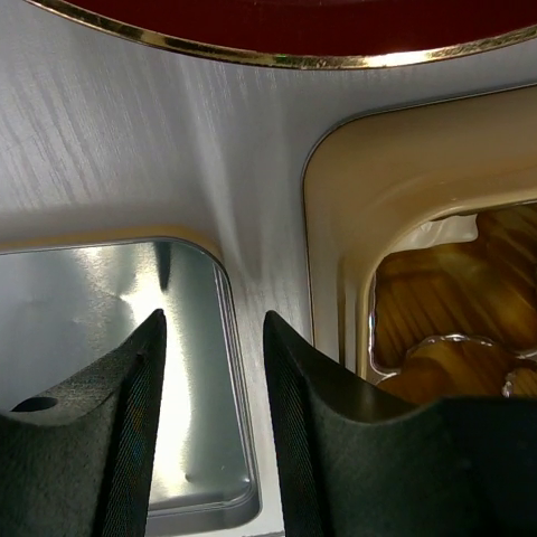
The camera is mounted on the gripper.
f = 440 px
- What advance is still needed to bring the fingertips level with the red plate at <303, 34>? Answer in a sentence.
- Ignoring sideways offset, the red plate at <303, 34> is ahead of the fingertips along the gripper's pointing direction by 0.8 inches.
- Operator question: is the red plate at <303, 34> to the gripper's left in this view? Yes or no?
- No.
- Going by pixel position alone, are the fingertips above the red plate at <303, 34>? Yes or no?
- No.
